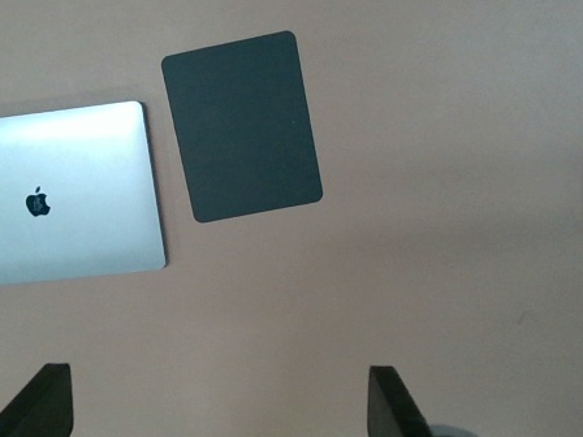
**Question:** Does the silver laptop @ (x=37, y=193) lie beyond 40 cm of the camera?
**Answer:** yes

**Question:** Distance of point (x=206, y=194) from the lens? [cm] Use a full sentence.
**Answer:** The distance from the camera to point (x=206, y=194) is 62.4 cm.

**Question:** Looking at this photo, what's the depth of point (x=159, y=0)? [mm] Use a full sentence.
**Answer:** Point (x=159, y=0) sits 575 mm from the camera.

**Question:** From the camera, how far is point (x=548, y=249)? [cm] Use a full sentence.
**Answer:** Along the camera's viewing axis, point (x=548, y=249) is 65.9 cm out.

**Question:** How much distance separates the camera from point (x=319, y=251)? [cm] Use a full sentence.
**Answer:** The depth of point (x=319, y=251) is 64.6 cm.

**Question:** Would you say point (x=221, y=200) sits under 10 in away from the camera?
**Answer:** no

